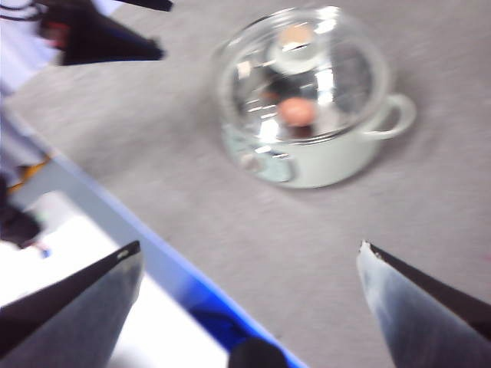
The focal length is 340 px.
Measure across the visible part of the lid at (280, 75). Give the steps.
Actual size ~ 23.3 cm
Edges: (217, 78), (388, 71)
Size in pixels = sqrt((388 - 217)**2 + (78 - 71)**2) = 171 px
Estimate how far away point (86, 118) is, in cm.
69.4
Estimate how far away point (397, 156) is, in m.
0.538
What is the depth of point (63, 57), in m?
0.380
